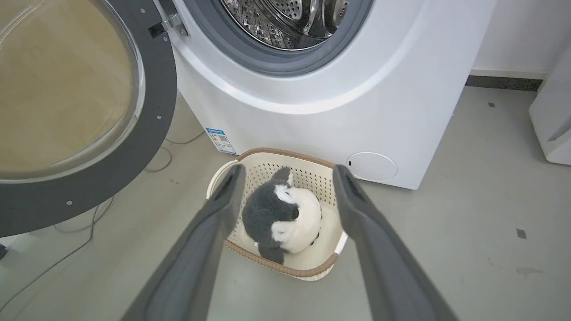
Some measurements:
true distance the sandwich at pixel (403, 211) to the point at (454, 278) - no sandwich visible
camera-to-blue label sticker distance - 707 millimeters
